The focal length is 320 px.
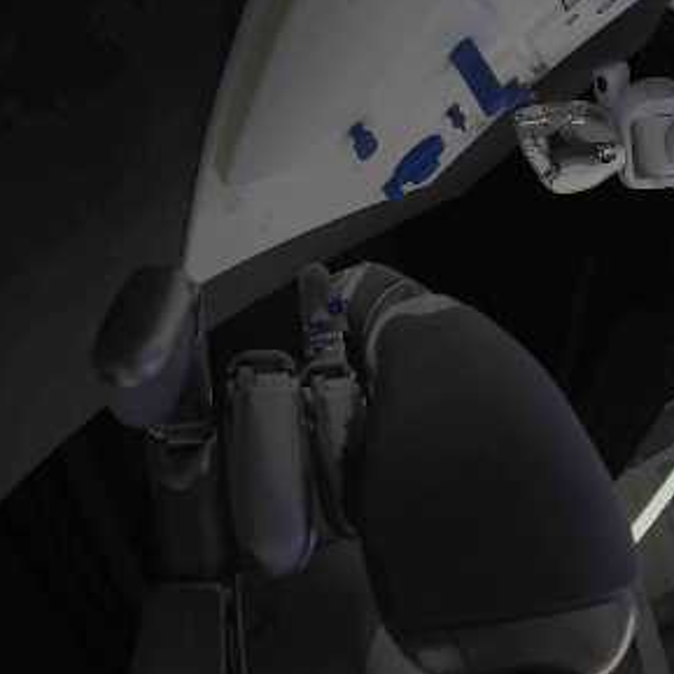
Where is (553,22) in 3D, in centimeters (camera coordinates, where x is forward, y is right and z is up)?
(15.7, 15.5, 20.0)

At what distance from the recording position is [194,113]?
0.103m

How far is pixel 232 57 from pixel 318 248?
0.283m

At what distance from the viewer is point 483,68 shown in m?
0.129

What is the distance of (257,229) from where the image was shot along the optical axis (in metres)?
0.211

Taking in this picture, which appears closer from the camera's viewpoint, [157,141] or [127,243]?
[157,141]

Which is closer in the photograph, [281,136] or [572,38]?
[281,136]

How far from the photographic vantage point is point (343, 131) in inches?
5.81

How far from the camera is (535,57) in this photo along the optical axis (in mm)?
208

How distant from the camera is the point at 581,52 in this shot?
0.841ft

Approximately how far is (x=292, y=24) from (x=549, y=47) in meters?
0.278

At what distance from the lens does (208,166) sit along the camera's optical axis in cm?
12.4

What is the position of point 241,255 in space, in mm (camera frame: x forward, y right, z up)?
(228, -71, 48)

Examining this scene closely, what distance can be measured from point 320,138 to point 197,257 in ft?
0.309

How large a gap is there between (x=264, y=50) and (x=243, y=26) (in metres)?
0.011

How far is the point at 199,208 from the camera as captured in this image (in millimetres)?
144

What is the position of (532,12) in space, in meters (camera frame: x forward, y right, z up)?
(0.144, 0.124, 0.183)

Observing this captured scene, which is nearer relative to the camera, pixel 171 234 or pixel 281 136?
pixel 281 136

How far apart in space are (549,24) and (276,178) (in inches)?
8.88

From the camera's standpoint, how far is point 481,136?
383 mm

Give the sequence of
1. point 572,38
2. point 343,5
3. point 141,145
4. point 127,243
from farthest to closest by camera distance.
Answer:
point 572,38 → point 127,243 → point 141,145 → point 343,5

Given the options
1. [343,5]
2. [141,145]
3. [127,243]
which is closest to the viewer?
[343,5]

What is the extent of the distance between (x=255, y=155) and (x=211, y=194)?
0.128 feet
